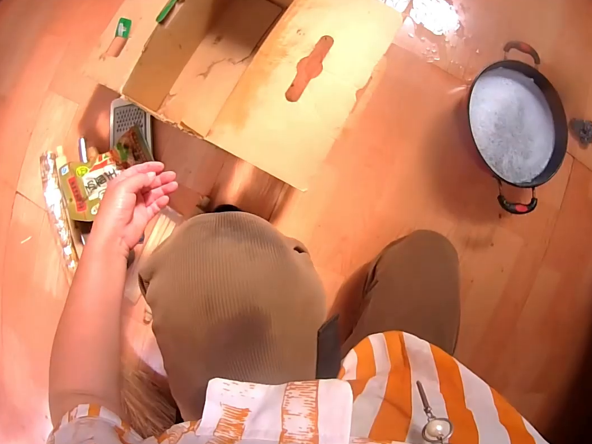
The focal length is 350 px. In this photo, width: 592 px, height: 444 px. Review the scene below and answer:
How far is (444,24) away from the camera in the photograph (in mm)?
593

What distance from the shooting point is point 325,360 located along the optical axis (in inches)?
11.53

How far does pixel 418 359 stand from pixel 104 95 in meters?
0.708

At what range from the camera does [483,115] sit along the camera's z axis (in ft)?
1.790

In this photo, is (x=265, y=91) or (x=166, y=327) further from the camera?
(x=265, y=91)

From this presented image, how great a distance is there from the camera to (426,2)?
1.921 ft

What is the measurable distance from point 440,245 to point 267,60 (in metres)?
0.393

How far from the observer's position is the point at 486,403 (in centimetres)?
22.5

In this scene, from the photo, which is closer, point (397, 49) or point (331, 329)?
point (331, 329)

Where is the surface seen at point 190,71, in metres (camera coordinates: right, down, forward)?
(-0.212, -0.284, 0.599)

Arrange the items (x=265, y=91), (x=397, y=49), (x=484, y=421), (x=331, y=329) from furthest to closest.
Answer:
1. (x=397, y=49)
2. (x=265, y=91)
3. (x=331, y=329)
4. (x=484, y=421)

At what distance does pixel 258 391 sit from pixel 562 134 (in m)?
0.707

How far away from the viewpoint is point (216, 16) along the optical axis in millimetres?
575

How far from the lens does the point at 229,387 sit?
0.654ft

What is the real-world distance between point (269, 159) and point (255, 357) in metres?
0.304

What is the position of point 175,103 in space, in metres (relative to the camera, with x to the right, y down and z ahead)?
(-0.236, -0.220, 0.604)

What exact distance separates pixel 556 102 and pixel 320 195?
521mm

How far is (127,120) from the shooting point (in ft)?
1.959

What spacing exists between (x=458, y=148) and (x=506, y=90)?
6.16 inches

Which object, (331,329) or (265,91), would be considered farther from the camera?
(265,91)

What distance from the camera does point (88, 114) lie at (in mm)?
609

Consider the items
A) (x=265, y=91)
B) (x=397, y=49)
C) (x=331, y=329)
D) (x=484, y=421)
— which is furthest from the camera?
(x=397, y=49)

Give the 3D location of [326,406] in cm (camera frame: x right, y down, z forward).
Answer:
(1.4, 10.0, 16.8)
